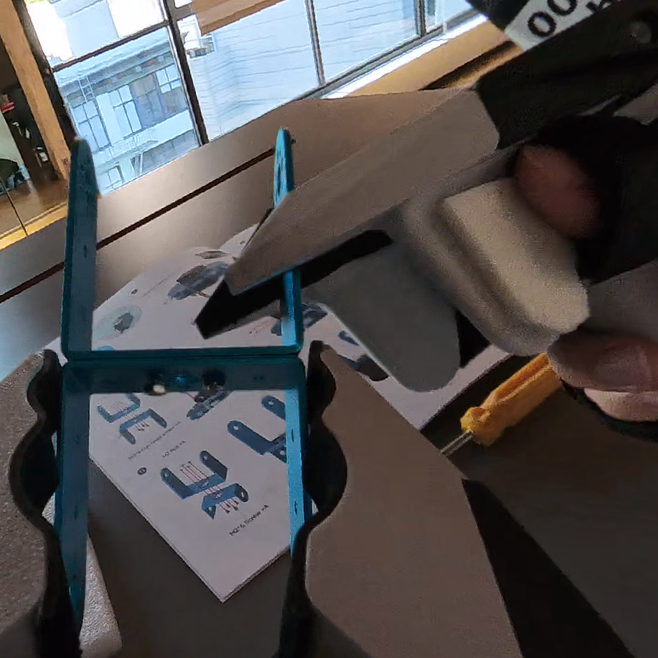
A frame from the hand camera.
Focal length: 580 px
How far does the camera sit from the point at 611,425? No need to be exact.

around 20 cm

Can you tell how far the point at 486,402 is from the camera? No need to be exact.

around 27 cm

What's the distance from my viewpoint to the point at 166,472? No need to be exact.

around 28 cm

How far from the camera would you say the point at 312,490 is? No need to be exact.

around 11 cm

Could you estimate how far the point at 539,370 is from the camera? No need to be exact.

around 28 cm

